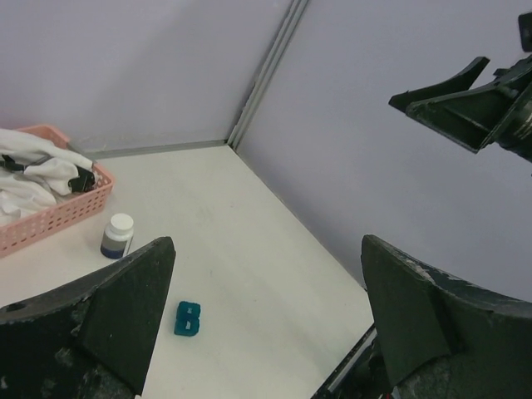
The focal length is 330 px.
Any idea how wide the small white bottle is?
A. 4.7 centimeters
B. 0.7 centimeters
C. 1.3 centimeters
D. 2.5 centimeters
A
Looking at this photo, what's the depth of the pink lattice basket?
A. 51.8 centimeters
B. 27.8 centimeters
A
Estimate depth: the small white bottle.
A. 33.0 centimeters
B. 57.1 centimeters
B
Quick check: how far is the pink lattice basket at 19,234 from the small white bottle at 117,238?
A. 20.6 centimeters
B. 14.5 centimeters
B
